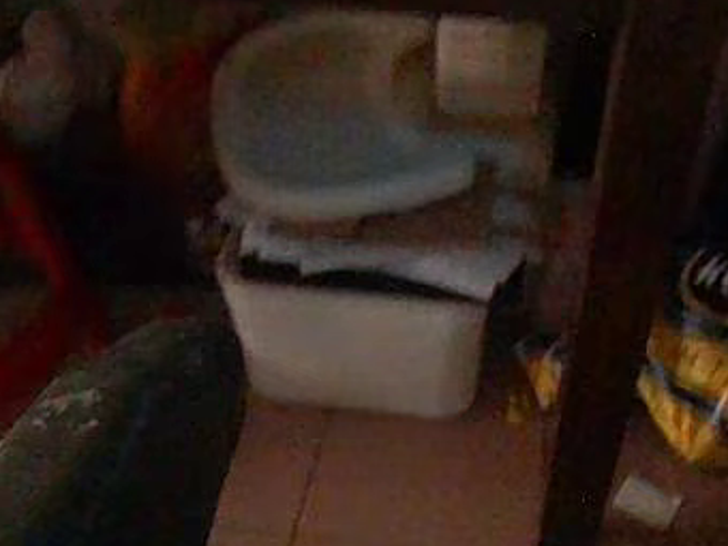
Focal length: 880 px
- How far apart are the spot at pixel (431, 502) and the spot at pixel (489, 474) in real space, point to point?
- roughly 7.6 cm
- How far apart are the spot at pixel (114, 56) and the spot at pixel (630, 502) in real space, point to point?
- roughly 83.9 cm
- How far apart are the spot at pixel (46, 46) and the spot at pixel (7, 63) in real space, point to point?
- roughly 5.5 cm
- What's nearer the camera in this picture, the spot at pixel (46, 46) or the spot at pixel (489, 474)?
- the spot at pixel (489, 474)
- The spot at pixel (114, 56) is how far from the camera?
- roughly 117.0 cm
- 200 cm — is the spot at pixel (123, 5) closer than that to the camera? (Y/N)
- Y
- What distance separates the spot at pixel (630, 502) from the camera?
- roughly 93.8 cm
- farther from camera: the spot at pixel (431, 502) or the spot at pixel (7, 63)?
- the spot at pixel (7, 63)
